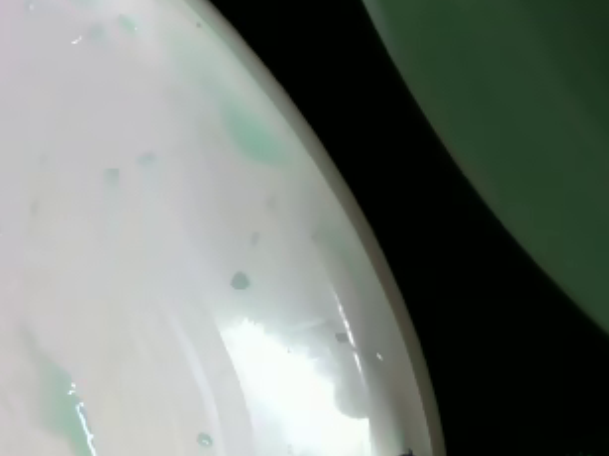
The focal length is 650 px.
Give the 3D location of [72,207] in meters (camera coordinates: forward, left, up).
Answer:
(0.109, 0.035, 0.003)

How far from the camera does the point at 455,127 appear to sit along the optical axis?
73 millimetres

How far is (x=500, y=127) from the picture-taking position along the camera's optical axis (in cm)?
7.2

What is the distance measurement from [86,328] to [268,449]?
0.04 metres

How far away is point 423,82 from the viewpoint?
7.3 centimetres

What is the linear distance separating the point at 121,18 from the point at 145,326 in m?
0.05

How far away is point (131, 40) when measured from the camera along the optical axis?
0.321ft

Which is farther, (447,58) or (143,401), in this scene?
(143,401)

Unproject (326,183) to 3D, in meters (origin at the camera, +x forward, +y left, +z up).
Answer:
(0.090, -0.003, 0.006)

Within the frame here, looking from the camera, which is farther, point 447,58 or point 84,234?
point 84,234

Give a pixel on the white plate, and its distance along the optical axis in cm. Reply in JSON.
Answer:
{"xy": [62, 316], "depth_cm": 11.5}

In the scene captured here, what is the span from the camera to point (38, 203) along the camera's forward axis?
111mm

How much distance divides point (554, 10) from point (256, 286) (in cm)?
5.6

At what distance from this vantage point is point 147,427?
0.377 ft

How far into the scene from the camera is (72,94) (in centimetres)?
10.3

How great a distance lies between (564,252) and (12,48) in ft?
0.28

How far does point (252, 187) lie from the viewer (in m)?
0.10
